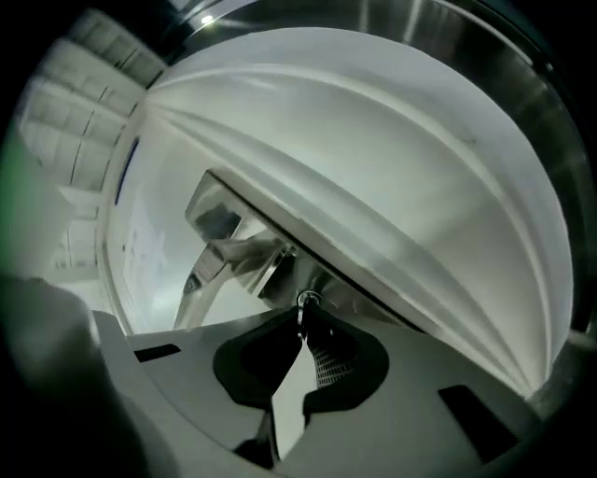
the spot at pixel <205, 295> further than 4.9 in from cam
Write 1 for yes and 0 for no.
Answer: 0
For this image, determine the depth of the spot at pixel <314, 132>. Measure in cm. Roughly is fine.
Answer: 8 cm
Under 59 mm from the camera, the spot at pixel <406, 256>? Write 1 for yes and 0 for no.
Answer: 0
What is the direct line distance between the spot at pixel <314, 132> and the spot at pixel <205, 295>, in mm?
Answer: 136 mm
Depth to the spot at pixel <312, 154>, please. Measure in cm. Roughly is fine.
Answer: 9 cm
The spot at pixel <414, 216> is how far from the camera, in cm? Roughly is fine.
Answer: 7 cm
